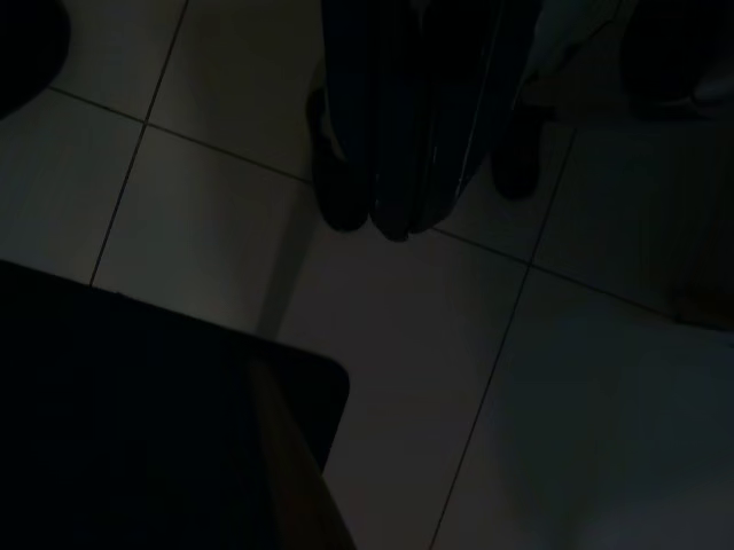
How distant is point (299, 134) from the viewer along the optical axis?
0.632 m

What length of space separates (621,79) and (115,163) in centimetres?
60.5

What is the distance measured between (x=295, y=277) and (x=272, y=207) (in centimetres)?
10.3

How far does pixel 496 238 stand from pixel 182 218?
0.452 m

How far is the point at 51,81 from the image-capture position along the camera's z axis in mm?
598

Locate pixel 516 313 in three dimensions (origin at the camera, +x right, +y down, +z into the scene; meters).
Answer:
(0.226, 0.044, 0.699)

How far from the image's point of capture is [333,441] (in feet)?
2.238

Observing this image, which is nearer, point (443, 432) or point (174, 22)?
point (174, 22)

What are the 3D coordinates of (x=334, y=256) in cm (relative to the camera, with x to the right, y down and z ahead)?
(-5.0, -4.1, 65.4)

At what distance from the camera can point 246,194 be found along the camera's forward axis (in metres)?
0.632

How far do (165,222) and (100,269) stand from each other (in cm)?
11.1

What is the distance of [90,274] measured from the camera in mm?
623

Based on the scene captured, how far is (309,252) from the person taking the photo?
649 millimetres

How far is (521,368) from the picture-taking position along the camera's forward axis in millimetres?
711

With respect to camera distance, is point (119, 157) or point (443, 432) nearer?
point (119, 157)

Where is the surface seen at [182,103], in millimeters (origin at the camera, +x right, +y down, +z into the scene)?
(-254, -247, 614)

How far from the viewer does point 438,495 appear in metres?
0.717

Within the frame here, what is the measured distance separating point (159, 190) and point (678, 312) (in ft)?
2.686

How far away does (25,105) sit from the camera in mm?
599

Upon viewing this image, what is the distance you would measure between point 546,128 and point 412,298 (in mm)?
325
